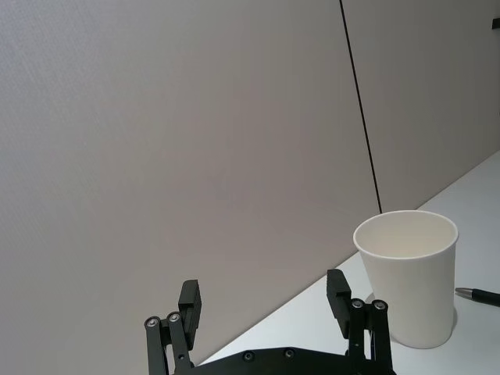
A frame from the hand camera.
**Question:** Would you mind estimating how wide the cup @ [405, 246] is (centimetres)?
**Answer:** 7.3 cm.

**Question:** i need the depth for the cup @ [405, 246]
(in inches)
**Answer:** 12.7 in.

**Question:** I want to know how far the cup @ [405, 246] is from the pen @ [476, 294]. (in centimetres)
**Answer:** 9.4 cm.

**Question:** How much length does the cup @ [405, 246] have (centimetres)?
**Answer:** 13.3 cm.

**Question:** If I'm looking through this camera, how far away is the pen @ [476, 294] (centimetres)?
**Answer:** 32.4 cm.

